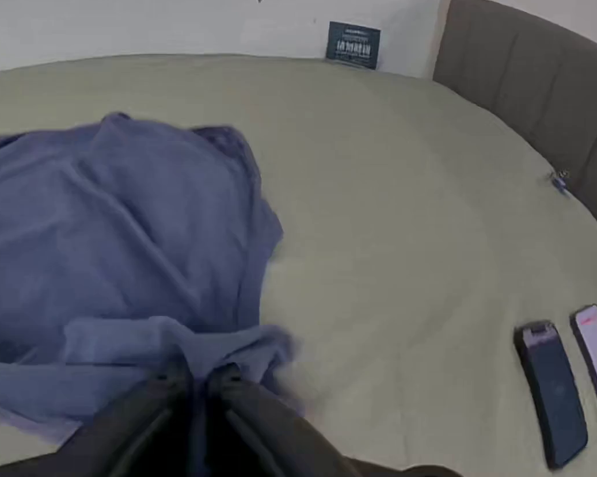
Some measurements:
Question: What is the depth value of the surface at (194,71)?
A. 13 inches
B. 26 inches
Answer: B

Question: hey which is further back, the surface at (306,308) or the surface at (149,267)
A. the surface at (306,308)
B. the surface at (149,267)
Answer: A

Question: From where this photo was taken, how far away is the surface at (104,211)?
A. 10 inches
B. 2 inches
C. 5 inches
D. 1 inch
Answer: A

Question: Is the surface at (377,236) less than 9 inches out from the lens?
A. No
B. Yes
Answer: A

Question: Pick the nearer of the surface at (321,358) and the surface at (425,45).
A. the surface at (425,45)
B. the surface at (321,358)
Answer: B

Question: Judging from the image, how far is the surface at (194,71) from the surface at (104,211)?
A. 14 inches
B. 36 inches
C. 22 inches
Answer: C

